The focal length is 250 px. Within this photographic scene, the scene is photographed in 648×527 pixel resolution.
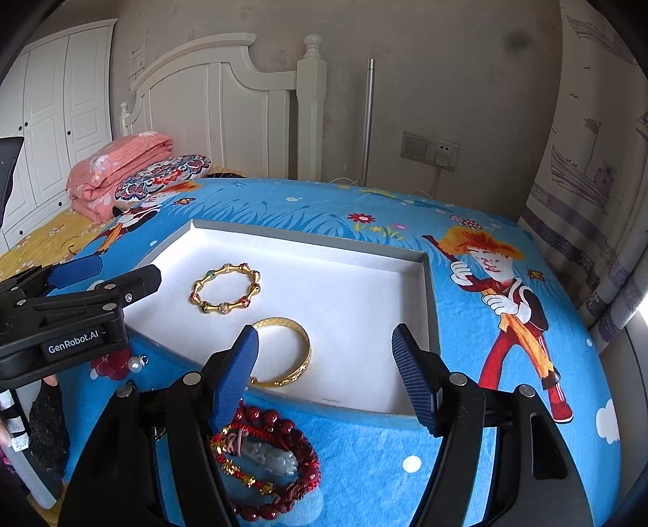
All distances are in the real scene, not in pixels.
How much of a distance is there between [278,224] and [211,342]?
0.209 metres

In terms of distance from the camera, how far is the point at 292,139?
2.605ft

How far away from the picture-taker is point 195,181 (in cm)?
50.1

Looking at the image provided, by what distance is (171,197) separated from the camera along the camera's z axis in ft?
1.409

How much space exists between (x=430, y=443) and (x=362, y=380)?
7.1 cm

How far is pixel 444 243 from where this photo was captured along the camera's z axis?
33.1 centimetres

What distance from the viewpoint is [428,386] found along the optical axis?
0.233 ft

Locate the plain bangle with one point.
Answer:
(290, 350)

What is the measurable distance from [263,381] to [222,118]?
103.0 centimetres

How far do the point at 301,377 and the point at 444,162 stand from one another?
0.741 metres

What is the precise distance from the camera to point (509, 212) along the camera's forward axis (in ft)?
2.094

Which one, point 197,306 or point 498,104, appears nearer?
point 197,306

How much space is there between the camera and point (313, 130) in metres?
0.714

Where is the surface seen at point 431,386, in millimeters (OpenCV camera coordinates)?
(35, 39, 70)

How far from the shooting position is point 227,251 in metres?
0.282

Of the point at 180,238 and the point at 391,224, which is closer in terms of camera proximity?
the point at 180,238

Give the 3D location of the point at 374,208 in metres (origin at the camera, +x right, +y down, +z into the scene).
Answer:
(0.083, -0.102, 0.413)

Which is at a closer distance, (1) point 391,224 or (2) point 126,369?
(2) point 126,369
